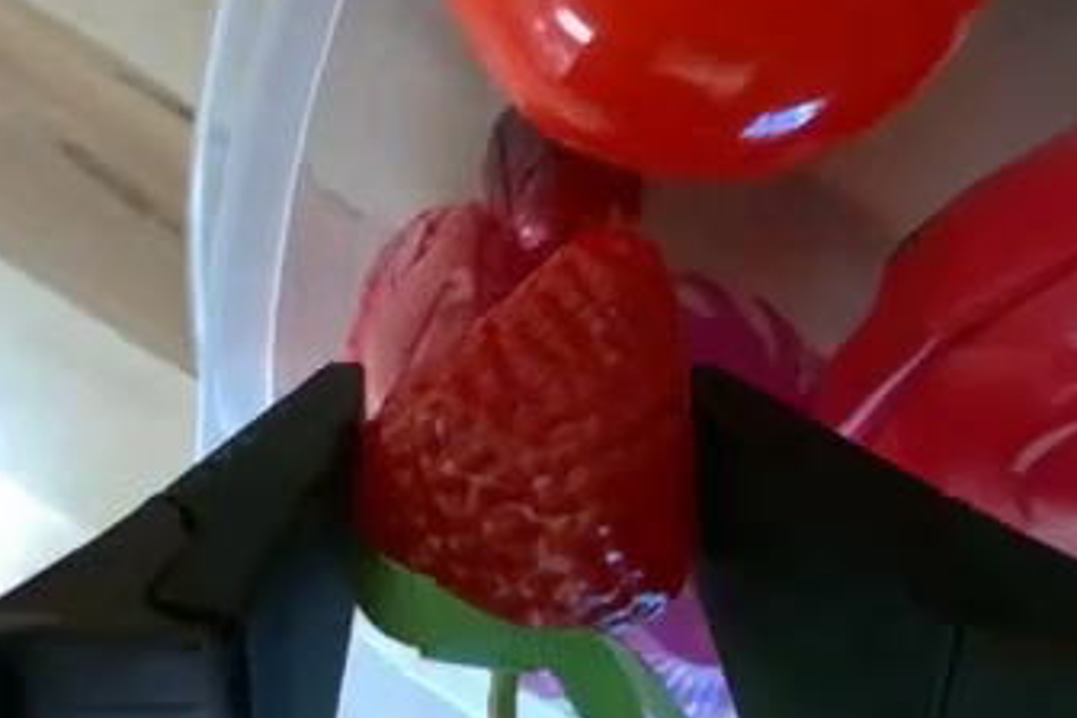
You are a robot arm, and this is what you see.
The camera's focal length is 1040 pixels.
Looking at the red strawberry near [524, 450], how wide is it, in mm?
roughly 28 millimeters
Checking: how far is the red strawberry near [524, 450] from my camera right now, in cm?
Roughly 8.5 centimeters.
